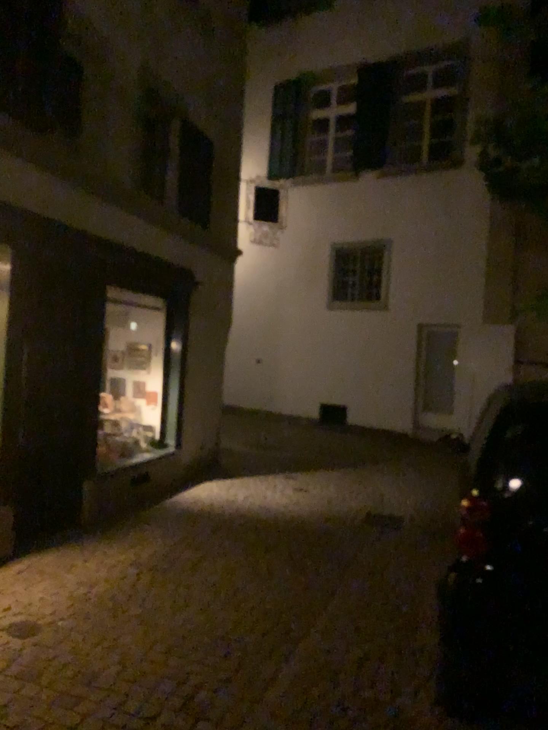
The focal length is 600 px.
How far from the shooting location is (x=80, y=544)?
4.57 m

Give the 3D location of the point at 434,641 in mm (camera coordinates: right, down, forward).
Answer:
(942, 1667, 3514)

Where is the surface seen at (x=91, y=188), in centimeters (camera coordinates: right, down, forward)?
(-145, -135, 480)

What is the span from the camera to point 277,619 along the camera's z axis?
3.68 meters

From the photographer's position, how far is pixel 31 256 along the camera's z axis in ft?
14.1

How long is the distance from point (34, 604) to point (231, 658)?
1.24 meters

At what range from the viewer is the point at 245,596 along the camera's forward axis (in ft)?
13.0

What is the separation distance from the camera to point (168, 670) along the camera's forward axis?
301 centimetres

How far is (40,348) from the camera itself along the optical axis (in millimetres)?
4500

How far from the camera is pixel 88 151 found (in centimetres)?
474

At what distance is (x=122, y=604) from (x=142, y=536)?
1273 millimetres

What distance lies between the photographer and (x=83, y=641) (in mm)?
3170

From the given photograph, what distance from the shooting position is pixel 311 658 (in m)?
3.24

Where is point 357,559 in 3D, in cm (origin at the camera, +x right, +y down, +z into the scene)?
(67, 162, 482)

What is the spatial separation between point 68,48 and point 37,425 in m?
2.77
